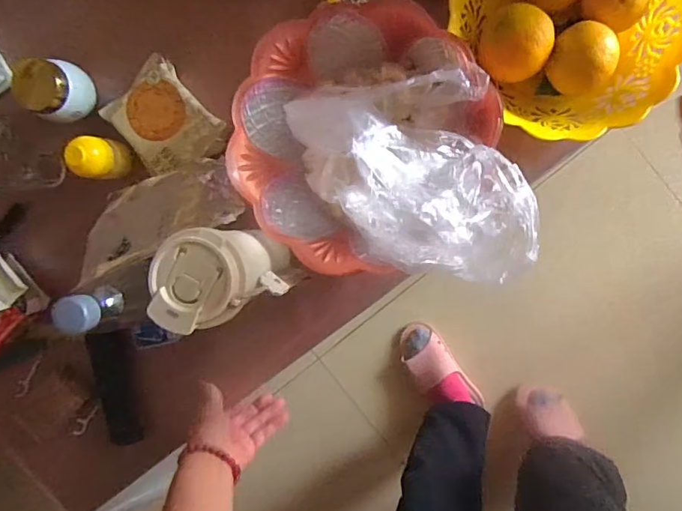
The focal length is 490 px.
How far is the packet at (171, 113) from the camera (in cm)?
57.9
